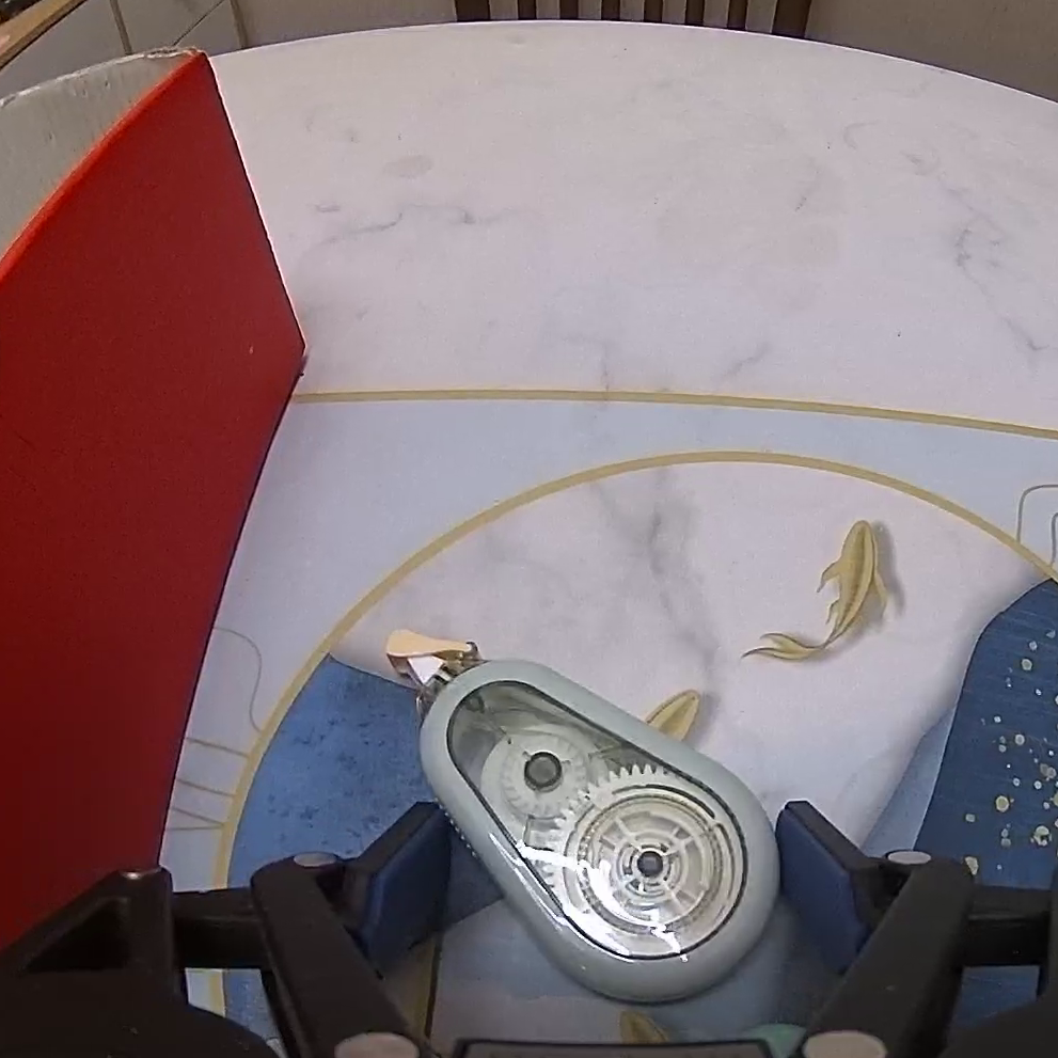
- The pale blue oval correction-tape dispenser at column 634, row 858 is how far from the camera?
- Approximately 5.9 in.
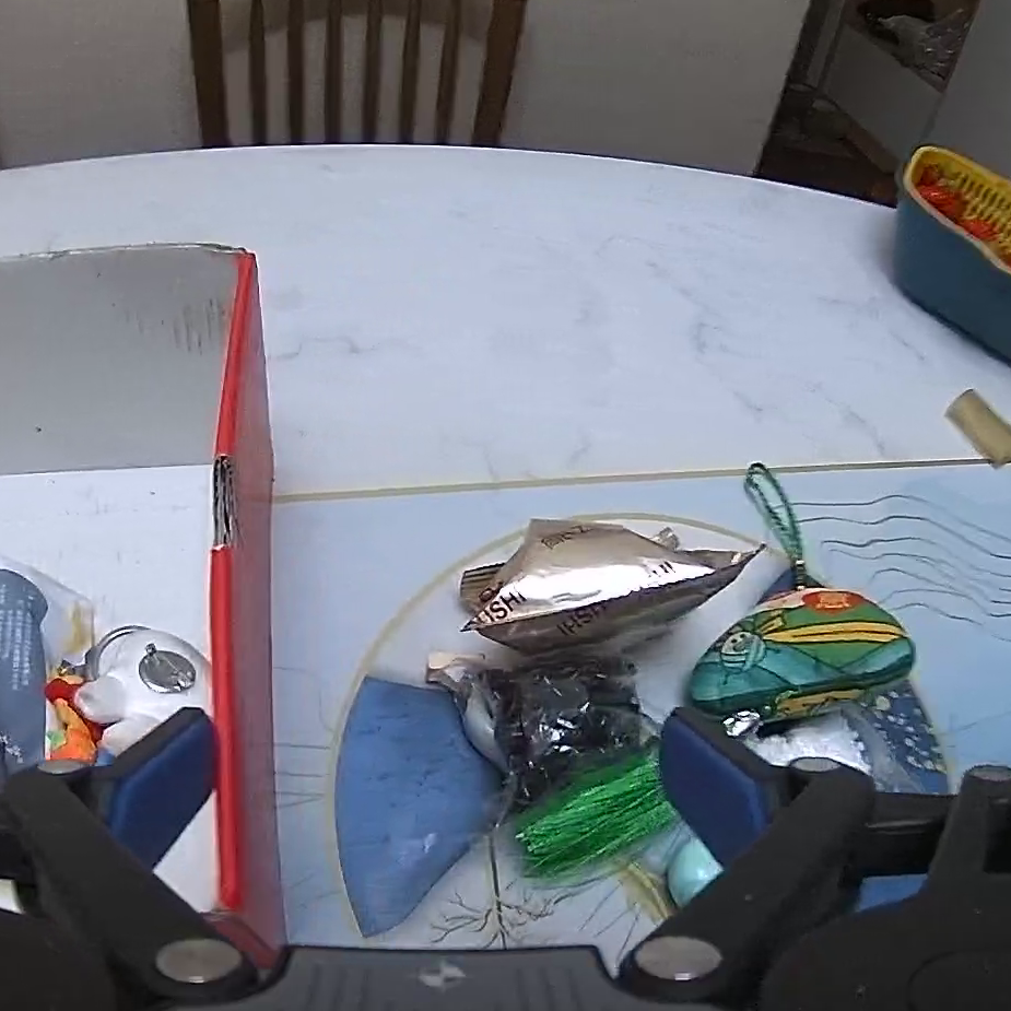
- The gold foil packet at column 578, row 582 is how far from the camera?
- Approximately 10.2 in.
